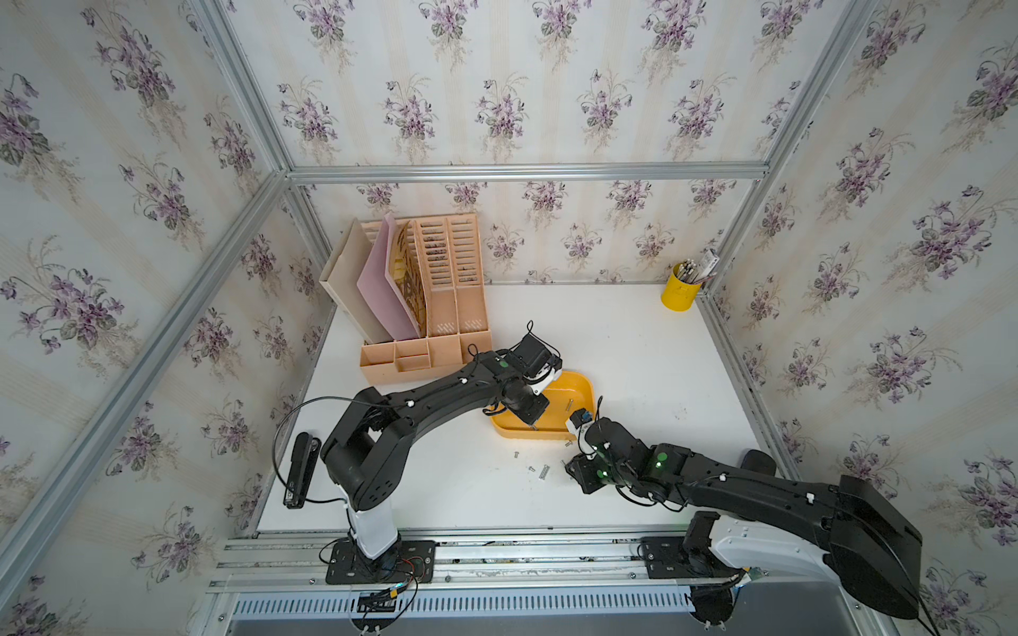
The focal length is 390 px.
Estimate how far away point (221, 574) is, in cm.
73.5
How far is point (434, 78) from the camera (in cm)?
83.3
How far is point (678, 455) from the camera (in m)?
0.599
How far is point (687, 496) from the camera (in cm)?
56.4
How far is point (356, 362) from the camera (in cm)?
93.9
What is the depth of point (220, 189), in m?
0.770
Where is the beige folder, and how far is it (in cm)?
(342, 274), 84.8 cm
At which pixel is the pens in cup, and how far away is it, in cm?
(698, 273), 109.2 cm
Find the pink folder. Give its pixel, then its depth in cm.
(387, 307), 95.1 cm
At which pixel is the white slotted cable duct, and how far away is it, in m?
(241, 610), 0.701 m
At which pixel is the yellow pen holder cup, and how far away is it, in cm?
(678, 294), 111.5 cm
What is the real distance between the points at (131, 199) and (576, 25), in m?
0.837
